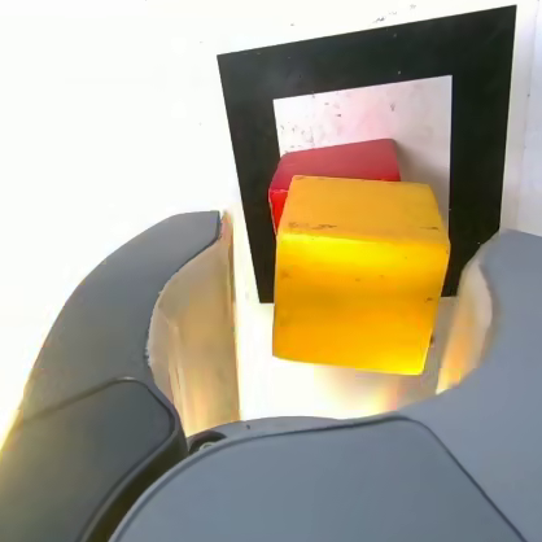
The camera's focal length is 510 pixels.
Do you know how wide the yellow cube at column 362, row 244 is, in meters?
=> 0.039 m.
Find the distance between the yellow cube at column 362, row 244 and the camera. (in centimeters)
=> 11.8 cm.
